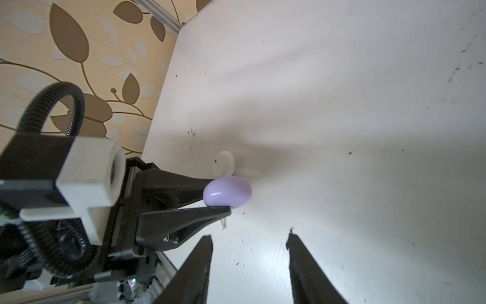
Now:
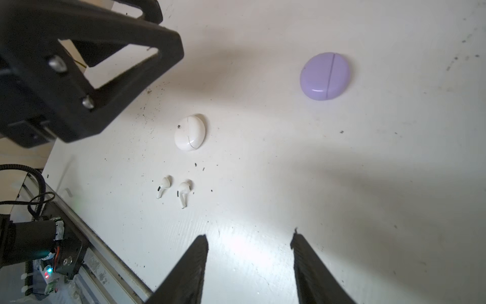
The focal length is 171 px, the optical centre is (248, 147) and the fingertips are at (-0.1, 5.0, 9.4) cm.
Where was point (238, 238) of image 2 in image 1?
[268, 255]
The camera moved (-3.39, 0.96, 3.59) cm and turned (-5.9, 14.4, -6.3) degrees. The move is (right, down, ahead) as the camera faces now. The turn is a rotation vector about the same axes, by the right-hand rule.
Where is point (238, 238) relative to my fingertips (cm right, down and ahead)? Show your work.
Match in image 1: (268, 255)
Lens distortion: small
Corrected for the turn = (268, 255) rotated by (5.9, -14.4, 6.3) degrees = (214, 232)
Disparity in x = 214 - 238 = -24 px
Pixels from centre = 214 - 248 = -34 px
Depth = (focal length × move right - pixels from centre × move ahead) / disparity = (171 × (-3.39) - (-34) × 3.59) / (-24) = (-579.69 - (-122.06)) / (-24) = -457.63 / (-24) = 19.1 cm
Right of the camera ≈ -1.2 cm
Down from the camera ≈ 9.6 cm
Offset = (right, down, depth) - fingertips = (-1.2, 9.6, 19.1) - (-0.1, 5.0, 9.4) = (-1.1, 4.6, 9.7) cm
If I closed now, would that point be between the fingertips? no
